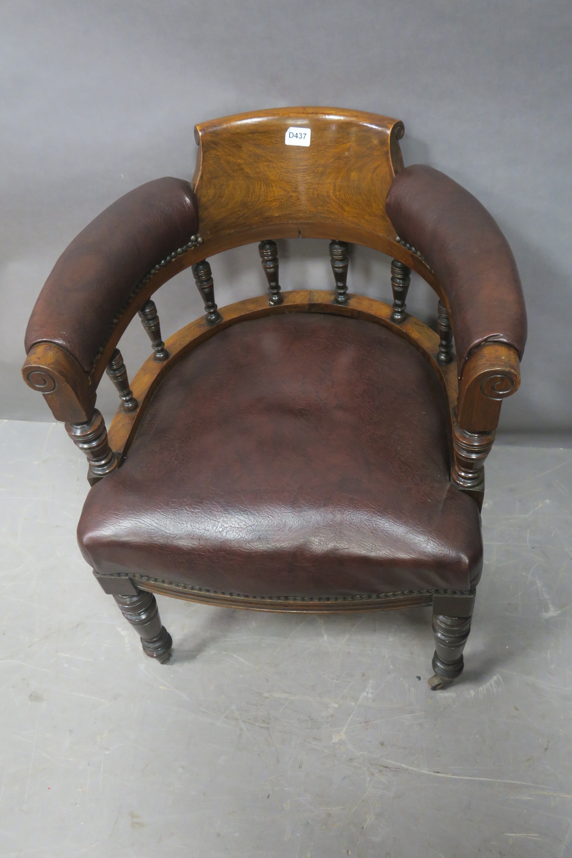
Measured in 3D, the distance from the mahogany frame at column 267, row 215 to the brown leather seat cushion at column 291, row 471 is 0.39 m.
The wooden tub chair at column 288, row 382 measures 0.62 m across.
The mahogany frame at column 267, row 215 sits 1.33 m from the camera.
The true width of the mahogany frame at column 267, row 215 is 0.63 m.
